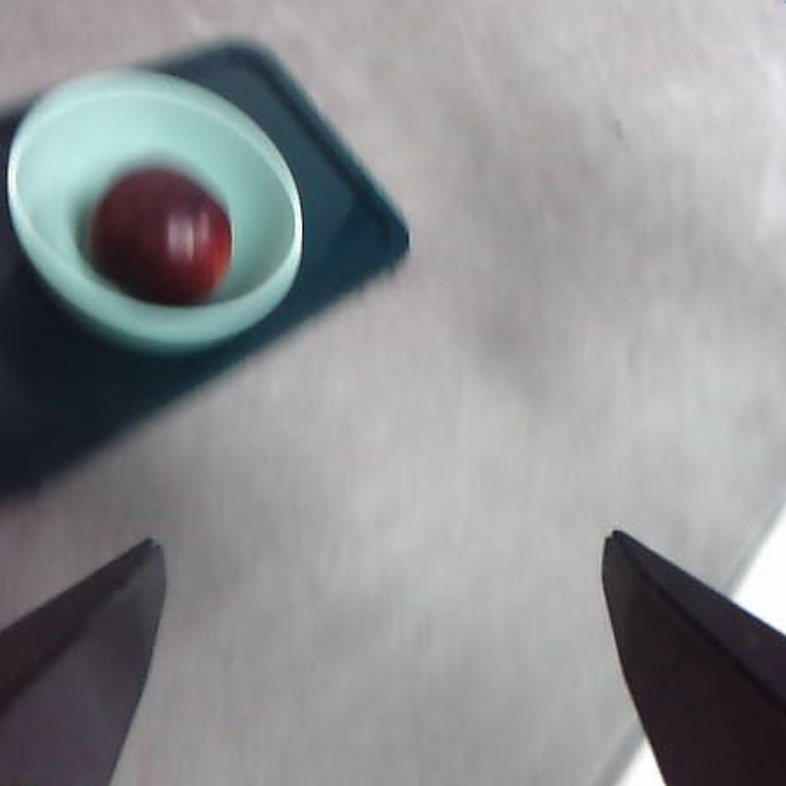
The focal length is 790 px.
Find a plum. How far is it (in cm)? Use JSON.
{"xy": [161, 236], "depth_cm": 33.4}
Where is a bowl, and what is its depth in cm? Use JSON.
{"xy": [259, 184], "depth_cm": 38.5}
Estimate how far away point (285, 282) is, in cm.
35.5
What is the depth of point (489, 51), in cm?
56.6
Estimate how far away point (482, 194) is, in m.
0.503
